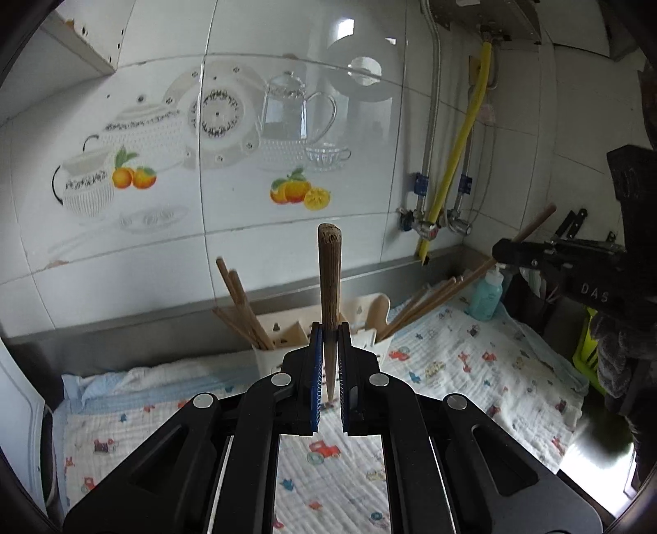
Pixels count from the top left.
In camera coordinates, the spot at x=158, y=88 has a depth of 7.8 in.
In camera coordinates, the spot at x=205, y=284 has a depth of 13.9 in.
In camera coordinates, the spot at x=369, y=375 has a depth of 3.2 in.
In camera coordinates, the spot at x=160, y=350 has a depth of 12.8 in.
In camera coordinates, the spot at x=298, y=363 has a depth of 3.6 in.
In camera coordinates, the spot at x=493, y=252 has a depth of 6.8 in.
